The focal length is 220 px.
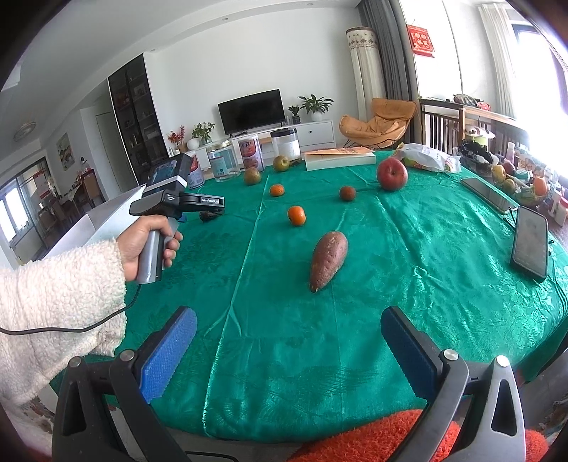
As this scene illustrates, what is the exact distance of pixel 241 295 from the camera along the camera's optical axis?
26.3 cm

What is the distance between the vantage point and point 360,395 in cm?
14.3

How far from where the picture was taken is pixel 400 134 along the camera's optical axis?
1616 millimetres

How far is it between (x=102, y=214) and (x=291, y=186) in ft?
2.02

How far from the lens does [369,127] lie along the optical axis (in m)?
1.97

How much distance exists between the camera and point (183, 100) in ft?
7.85

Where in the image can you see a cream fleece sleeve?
[60,306]

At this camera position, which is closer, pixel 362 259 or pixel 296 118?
pixel 362 259

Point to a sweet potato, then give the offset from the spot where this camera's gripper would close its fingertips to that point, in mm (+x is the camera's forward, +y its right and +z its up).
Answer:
[328, 259], offset (113, 45, 19)

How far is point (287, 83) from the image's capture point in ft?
7.76

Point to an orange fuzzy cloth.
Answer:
[373, 441]

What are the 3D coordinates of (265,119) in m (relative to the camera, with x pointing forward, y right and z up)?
(2.656, -0.311, 1.712)

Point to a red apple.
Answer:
(391,174)

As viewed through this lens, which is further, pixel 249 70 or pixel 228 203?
pixel 249 70

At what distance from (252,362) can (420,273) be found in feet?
0.70

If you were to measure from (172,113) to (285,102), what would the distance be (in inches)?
66.19

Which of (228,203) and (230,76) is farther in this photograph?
(230,76)

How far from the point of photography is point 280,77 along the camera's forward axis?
2318 mm

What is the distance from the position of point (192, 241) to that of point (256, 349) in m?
0.27

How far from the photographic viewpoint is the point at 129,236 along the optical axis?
0.745 ft

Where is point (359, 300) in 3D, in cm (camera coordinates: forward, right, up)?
(22.4, 7.8, -6.1)
